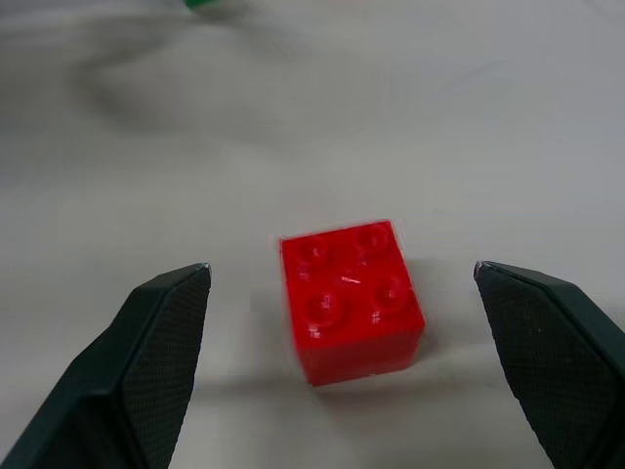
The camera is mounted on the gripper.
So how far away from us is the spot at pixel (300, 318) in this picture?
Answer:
About 3.7 in
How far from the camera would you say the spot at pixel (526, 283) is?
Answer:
About 3.1 in
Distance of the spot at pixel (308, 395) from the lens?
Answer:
About 4.3 in
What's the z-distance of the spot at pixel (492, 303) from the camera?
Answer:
About 3.6 in
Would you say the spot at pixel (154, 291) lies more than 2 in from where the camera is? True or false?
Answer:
True
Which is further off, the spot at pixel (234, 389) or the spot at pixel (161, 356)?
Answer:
The spot at pixel (234, 389)
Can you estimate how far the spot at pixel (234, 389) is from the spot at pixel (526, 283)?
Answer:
About 3.1 in
